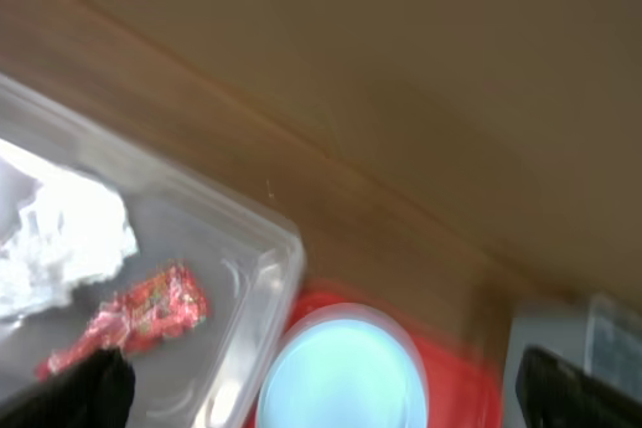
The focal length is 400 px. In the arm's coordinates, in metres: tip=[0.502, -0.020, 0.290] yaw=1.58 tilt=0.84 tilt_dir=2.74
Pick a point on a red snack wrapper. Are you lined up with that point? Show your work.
Red snack wrapper: at (149, 314)
Spot straight below the gripper: (186, 352)
Gap right in the picture ≈ -0.035 m
Gap up in the picture ≈ 0.030 m
Picture right, in the arm's axes = (cos(yaw), sin(yaw)) = (cos(1.58), sin(1.58)) = (-0.009, 1.000)
Picture up, in the arm's axes = (-sin(yaw), cos(yaw)) = (-1.000, -0.009)
Move = gap right × picture right + gap up × picture up = -0.035 × (-0.009, 1.000) + 0.030 × (-1.000, -0.009) = (-0.030, -0.035) m
New position = tip + move = (0.502, -0.020) + (-0.030, -0.035) = (0.472, -0.055) m
Length of the move = √((-0.030)² + (-0.035)²) = 0.046 m
Lined up (within 0.02 m)? 0.046 ≥ 0.02, so no
